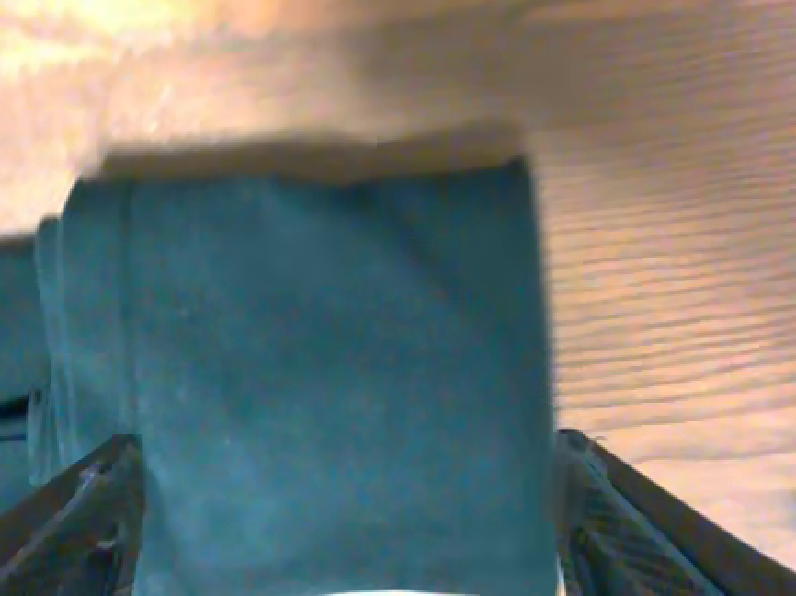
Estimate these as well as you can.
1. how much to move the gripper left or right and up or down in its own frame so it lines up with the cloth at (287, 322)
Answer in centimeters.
Move 1.8 cm left and 2.7 cm down.
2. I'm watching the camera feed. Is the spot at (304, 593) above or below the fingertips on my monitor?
The spot at (304, 593) appears below the fingertips in the image.
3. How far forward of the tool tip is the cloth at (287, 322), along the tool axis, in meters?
Something like 0.095 m.
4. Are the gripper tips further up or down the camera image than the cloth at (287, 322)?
The gripper tips are further down in the camera image.
